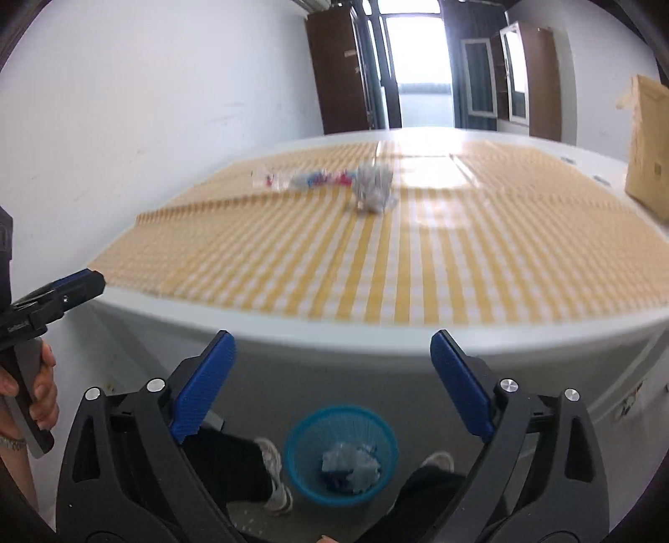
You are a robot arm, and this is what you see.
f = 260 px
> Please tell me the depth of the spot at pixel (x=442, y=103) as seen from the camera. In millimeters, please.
~2862mm.
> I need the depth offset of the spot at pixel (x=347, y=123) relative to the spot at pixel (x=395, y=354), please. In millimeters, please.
~2131mm.
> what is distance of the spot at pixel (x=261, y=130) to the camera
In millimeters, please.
~1318mm.
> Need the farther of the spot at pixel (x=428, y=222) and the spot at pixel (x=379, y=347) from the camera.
The spot at pixel (x=428, y=222).
